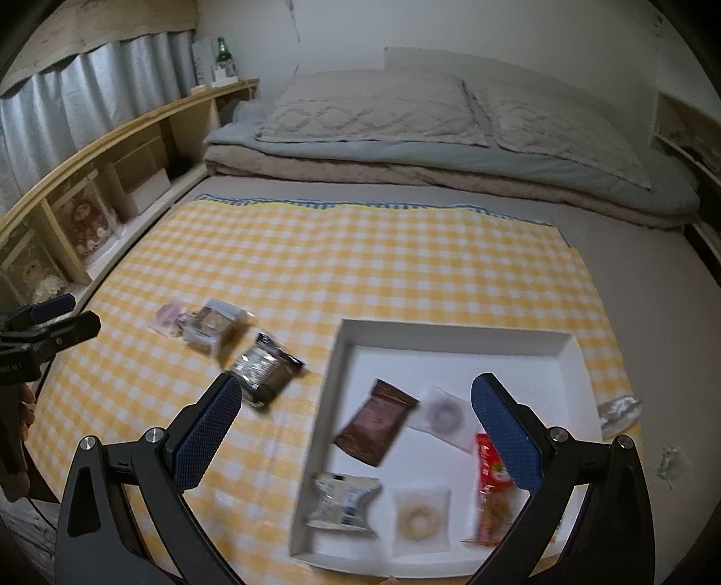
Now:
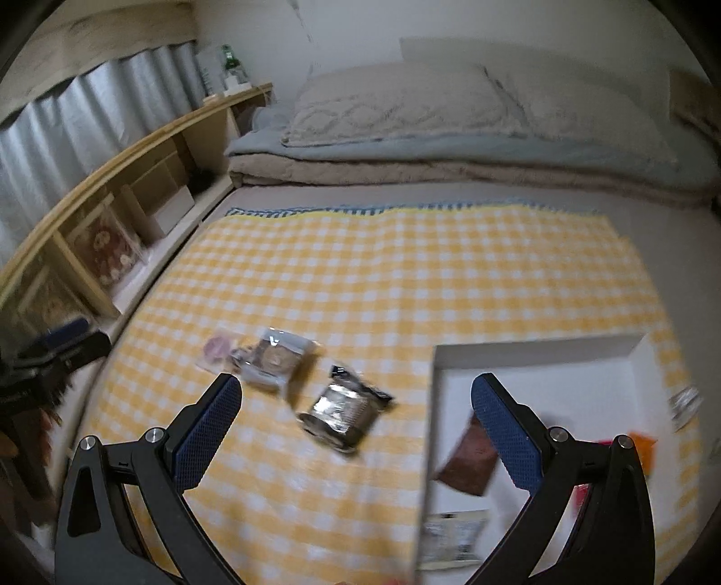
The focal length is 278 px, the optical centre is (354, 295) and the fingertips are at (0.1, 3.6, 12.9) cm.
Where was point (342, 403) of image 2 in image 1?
[258, 363]
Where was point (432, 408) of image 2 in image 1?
[335, 377]
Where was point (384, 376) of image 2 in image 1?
[302, 347]
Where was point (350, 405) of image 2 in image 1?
[264, 365]
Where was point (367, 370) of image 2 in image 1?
[288, 340]
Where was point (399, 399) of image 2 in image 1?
[311, 367]
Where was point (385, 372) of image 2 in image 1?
[304, 344]
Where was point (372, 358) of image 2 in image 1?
[295, 331]
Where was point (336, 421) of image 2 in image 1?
[251, 377]
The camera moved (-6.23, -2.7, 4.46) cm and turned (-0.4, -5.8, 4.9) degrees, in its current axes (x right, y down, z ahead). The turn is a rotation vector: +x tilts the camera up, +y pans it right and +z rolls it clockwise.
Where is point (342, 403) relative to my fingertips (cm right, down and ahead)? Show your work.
Match in image 1: (258, 363)
Lens distortion: too large to triangulate
Depth ~ 27.6 cm
Right of the camera ~ -1.3 cm
Down from the camera ~ 11.4 cm
From the fingertips = (right, down, depth) - fingertips = (-1.3, 11.4, 27.6) - (0.1, 3.6, 12.9) = (-1.4, 7.8, 14.7) cm
Between the fingers? no
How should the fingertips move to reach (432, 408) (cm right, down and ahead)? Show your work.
Match in image 1: (335, 377)
Lens distortion: too large to triangulate
Depth ~ 27.5 cm
Right of the camera ~ 8.5 cm
Down from the camera ~ 12.3 cm
From the fingertips = (right, down, depth) - fingertips = (8.5, 12.3, 27.5) - (0.1, 3.6, 12.9) = (8.4, 8.7, 14.6) cm
Between the fingers? no
